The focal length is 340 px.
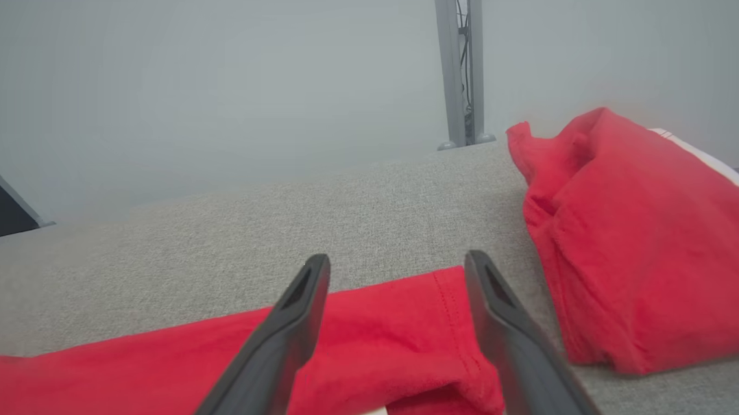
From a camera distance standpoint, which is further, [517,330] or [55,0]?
[55,0]

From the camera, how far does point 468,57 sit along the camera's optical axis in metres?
0.57

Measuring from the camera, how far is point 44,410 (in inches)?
7.22

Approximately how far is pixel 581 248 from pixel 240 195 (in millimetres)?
342

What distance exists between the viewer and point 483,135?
637mm

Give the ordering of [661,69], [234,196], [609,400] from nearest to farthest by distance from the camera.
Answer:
[609,400] → [234,196] → [661,69]

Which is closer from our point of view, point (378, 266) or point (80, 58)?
point (378, 266)

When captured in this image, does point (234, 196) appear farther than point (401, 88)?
No

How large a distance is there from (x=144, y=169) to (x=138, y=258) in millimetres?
469

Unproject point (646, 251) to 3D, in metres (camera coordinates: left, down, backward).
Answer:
(-0.124, 0.019, -0.140)

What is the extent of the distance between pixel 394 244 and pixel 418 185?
87 millimetres

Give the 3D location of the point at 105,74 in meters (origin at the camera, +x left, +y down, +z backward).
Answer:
(0.456, -0.229, -0.619)

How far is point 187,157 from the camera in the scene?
69.7 cm

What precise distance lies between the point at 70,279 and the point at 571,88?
747 mm

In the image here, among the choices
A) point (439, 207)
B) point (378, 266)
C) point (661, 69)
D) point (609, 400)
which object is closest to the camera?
point (609, 400)

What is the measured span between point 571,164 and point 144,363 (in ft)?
0.90

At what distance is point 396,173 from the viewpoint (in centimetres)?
35.1

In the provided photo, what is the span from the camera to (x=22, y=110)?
0.66 m

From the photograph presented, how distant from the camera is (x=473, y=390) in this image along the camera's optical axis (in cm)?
13.0

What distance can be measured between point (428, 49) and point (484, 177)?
0.35m

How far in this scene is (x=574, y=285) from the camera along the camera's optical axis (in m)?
0.14

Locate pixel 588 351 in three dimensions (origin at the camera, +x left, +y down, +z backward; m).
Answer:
(-0.098, 0.064, -0.139)

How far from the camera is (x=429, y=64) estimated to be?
1.908 ft
